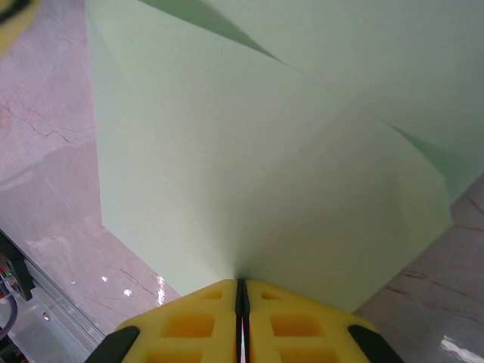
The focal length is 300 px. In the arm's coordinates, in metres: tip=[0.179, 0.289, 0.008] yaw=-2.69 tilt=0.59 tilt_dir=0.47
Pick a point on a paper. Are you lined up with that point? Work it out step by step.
Paper: pixel (265, 151)
Where the gripper would land: (245, 291)
Gap right in the image ~ 0.007 m
Gap up in the image ~ 0.049 m
Image right, in the arm's axes = (cos(yaw), sin(yaw)) = (cos(-2.69), sin(-2.69)) = (-0.900, -0.436)
Image up, in the arm's axes = (-sin(yaw), cos(yaw)) = (0.436, -0.900)
Move = gap right * image right + gap up * image up = 0.007 * (-0.900, -0.436) + 0.049 * (0.436, -0.900) = (0.015, -0.047) m
Target = tip + move = (0.179, 0.289) + (0.015, -0.047) = (0.194, 0.242) m
Length of the move = sqrt(0.015**2 + (-0.047)**2) = 0.049 m
Lined up (within 0.02 m)? 0.049 >= 0.02, so no
